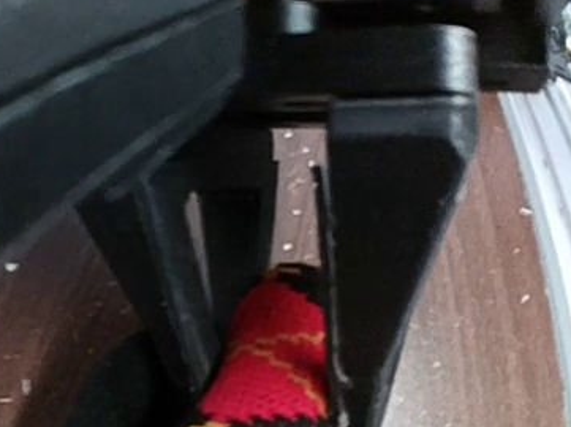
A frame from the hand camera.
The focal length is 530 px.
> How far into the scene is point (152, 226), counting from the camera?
About 0.090 metres from the camera.
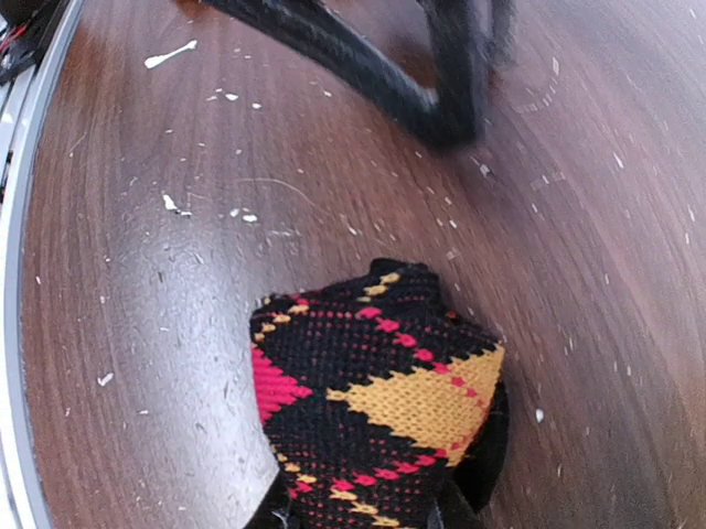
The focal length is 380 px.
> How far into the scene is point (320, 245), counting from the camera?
About 0.129 metres from the camera.
